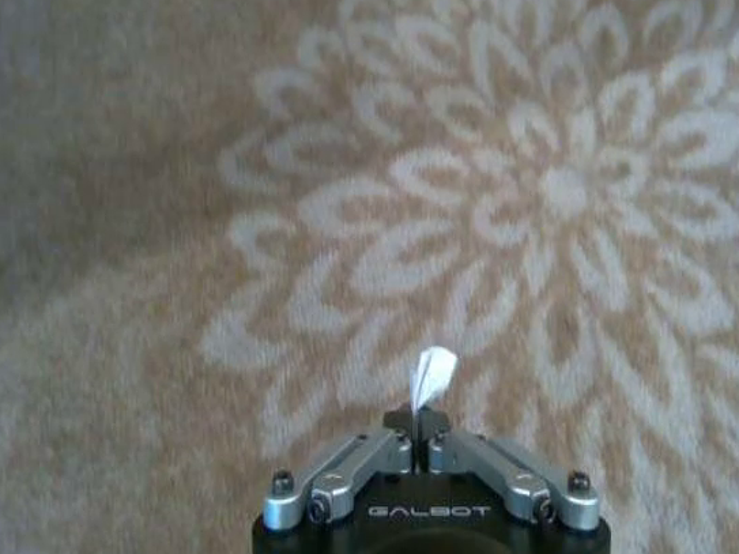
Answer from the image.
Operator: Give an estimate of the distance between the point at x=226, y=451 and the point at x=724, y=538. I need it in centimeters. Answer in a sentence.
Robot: It comes to 26.7 centimeters.
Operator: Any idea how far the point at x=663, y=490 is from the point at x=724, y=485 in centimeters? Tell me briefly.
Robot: Around 3.3 centimeters, point to point.
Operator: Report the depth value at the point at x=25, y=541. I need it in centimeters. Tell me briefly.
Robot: About 24.0 centimeters.
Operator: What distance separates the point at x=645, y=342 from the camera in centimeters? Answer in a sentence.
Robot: It's 25.9 centimeters away.
